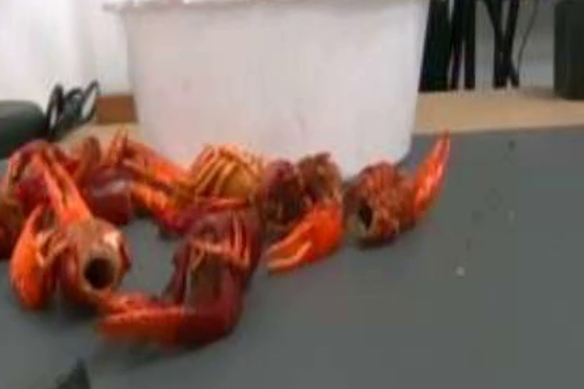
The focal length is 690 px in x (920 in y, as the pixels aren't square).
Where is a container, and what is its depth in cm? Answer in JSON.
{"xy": [287, 72], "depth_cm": 38.9}
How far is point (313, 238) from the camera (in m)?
0.314
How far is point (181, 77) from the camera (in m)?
0.402
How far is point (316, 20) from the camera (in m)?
0.381
